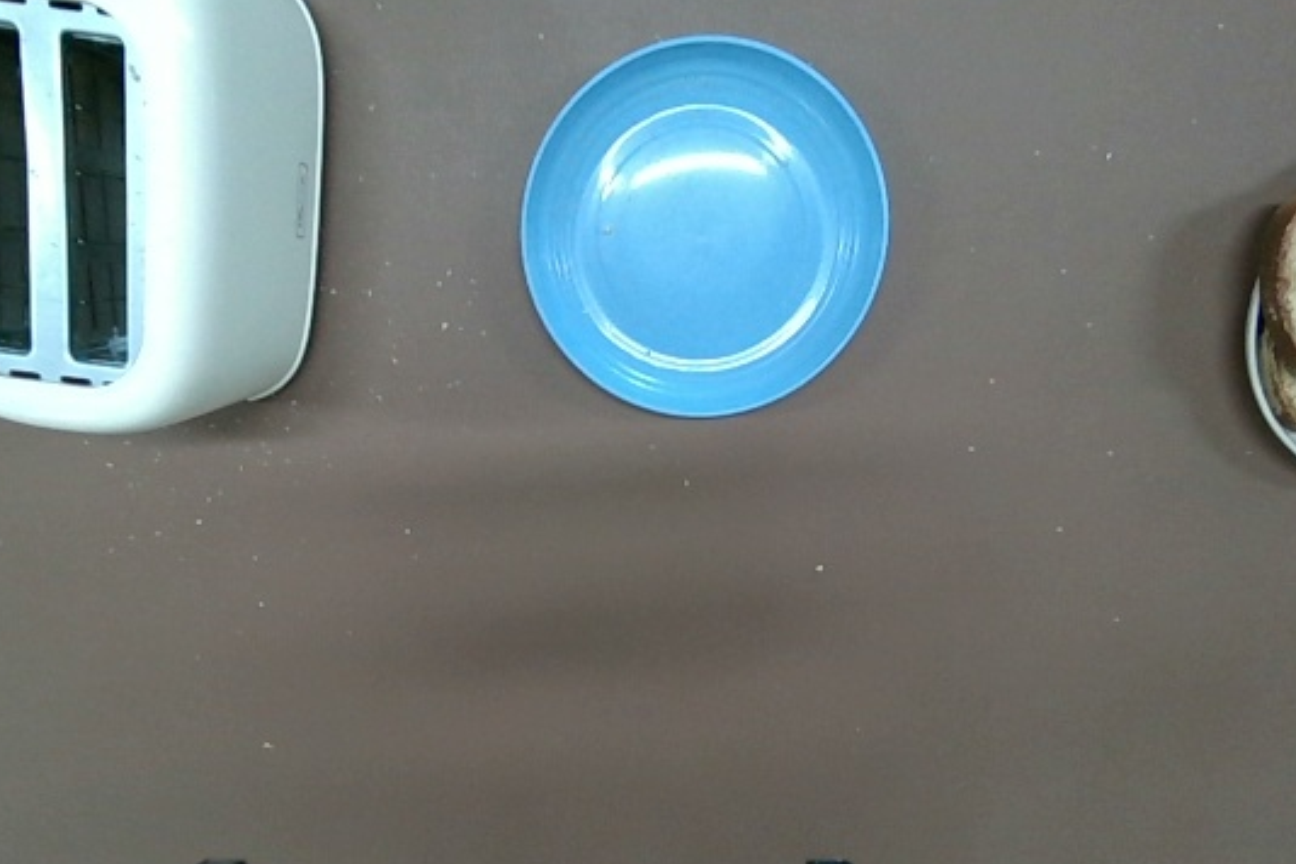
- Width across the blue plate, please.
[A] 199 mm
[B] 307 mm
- A
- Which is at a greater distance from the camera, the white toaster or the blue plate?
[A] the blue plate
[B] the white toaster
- A
